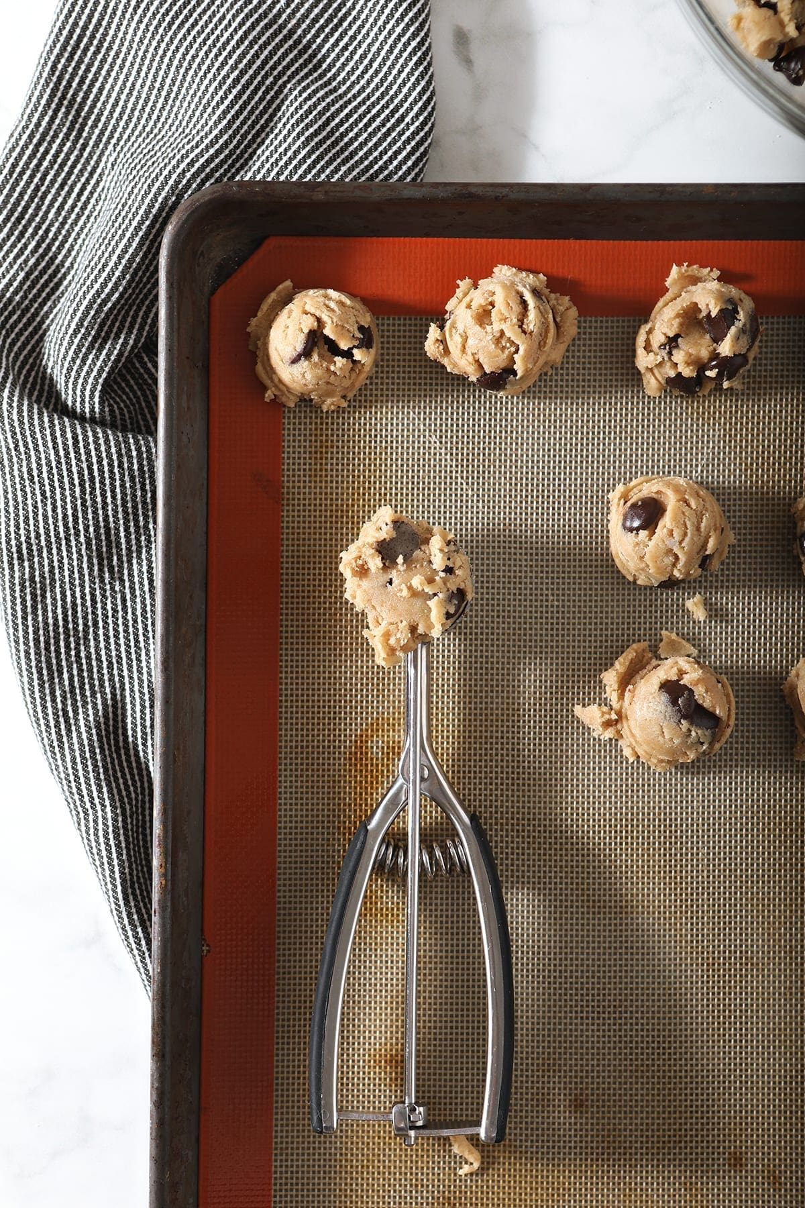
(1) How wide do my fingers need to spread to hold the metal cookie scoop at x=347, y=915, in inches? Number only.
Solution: 2
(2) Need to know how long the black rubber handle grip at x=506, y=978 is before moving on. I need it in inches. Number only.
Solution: 4
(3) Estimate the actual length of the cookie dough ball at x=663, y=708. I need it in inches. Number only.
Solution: 2
